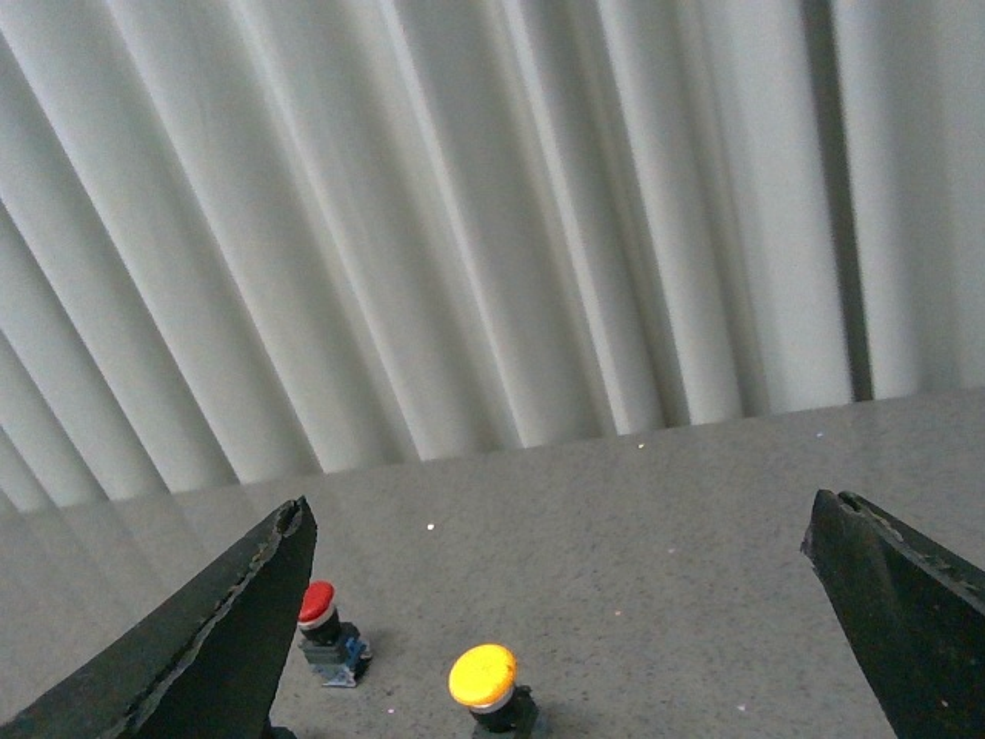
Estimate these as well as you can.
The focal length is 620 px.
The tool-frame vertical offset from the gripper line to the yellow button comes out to 9.3 inches down.
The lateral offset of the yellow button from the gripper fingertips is 0.5 inches to the left.
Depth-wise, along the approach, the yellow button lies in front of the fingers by 5.1 inches.
